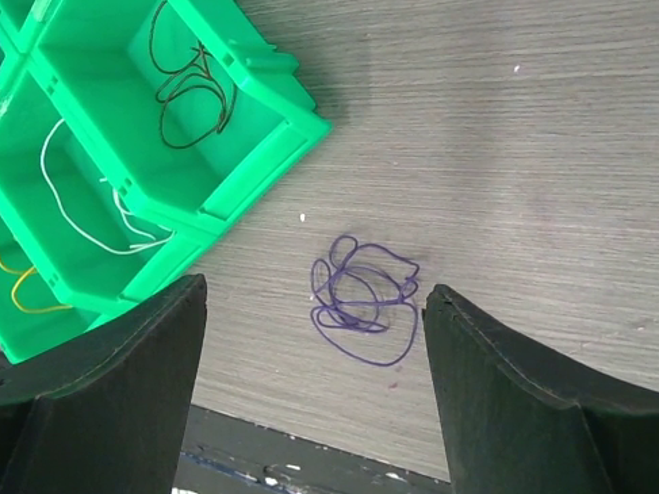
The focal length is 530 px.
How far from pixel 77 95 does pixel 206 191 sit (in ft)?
0.347

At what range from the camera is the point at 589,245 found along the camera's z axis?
306mm

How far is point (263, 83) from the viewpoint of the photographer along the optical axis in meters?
0.291

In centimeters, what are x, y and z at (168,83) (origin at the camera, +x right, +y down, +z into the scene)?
(-12.3, -12.5, 39.8)

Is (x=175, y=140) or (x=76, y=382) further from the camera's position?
(x=175, y=140)

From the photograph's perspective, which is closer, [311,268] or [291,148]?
[291,148]

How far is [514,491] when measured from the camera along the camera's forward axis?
0.264 feet

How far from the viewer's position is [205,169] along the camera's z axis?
0.395m

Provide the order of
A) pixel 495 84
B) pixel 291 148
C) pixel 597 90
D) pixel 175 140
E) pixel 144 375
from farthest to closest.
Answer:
pixel 175 140 > pixel 291 148 > pixel 495 84 > pixel 597 90 > pixel 144 375

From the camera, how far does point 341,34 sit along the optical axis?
33.4 centimetres

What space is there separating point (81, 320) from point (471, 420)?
1.638 feet

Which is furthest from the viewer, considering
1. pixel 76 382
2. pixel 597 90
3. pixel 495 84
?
pixel 495 84

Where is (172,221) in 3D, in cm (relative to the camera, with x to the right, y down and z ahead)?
(-10.7, -1.8, 35.9)

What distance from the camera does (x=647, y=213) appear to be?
0.946 ft

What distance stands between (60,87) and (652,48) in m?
0.354

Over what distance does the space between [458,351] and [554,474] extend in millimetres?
45

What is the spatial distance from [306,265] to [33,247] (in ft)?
0.702

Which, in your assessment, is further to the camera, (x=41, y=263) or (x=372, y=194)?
(x=41, y=263)

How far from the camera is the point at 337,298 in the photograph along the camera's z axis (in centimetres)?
39.1

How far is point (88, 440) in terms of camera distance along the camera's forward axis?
7.7 cm

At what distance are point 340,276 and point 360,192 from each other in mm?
65

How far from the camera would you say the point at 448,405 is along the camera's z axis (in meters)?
0.120

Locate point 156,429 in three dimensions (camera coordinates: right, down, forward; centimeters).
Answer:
(-3.5, 3.7, 10.8)
